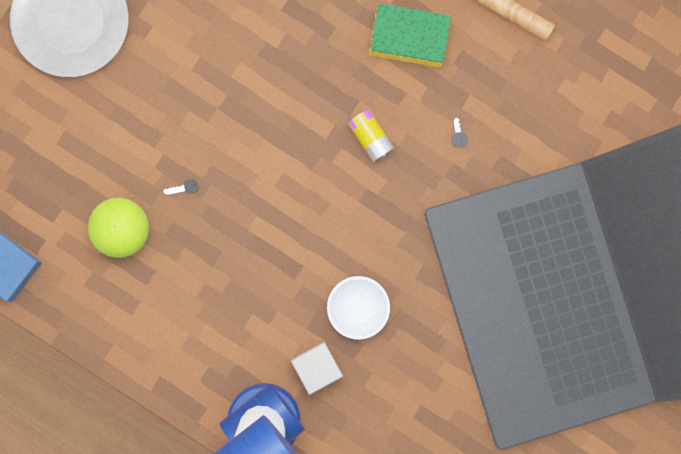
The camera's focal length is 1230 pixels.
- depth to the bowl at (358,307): 1.6 meters
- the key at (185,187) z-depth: 1.6 meters
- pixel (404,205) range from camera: 1.6 meters
